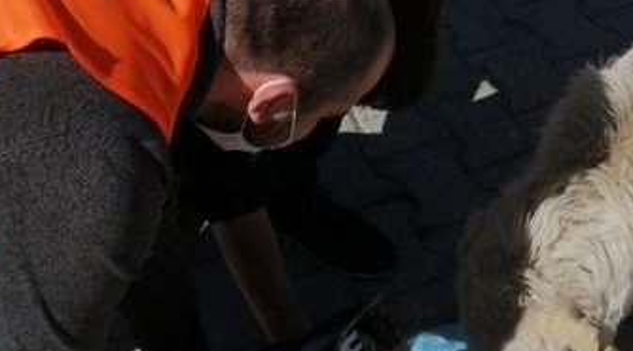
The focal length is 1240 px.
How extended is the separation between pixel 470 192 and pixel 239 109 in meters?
2.30

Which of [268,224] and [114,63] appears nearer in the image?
[114,63]

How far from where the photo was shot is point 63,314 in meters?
2.12

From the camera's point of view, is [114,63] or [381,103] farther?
[381,103]

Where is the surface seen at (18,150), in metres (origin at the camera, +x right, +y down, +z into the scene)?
(-0.46, -0.04, 1.97)

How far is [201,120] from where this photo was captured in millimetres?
2428

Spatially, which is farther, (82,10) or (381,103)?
(381,103)

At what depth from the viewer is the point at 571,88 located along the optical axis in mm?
3426

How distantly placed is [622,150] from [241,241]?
3.61 ft

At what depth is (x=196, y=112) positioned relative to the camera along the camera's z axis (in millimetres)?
2373

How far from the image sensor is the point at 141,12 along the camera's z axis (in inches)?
84.9

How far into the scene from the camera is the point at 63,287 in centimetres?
208

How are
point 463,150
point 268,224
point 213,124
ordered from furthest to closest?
1. point 463,150
2. point 268,224
3. point 213,124

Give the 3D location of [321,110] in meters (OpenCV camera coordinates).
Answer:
(0.01, -0.13, 2.42)

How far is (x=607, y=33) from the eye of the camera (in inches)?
199

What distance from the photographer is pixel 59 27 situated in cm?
203

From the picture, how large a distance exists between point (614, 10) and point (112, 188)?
3.60 m

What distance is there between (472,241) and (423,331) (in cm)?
76

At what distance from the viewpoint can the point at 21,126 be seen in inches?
77.6

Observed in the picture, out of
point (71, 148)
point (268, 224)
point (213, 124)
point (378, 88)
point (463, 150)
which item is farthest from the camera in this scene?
point (463, 150)

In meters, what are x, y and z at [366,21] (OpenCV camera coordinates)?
(0.09, -0.28, 2.29)

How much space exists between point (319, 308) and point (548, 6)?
6.01ft

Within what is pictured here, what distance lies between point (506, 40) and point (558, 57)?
0.25 m
